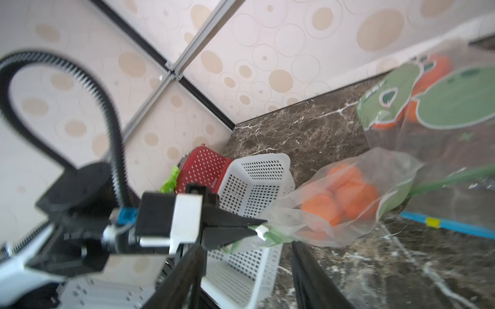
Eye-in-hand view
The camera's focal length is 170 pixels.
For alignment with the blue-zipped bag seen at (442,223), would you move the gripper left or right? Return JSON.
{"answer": "right"}
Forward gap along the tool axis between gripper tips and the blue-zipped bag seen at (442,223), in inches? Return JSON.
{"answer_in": 4.8}
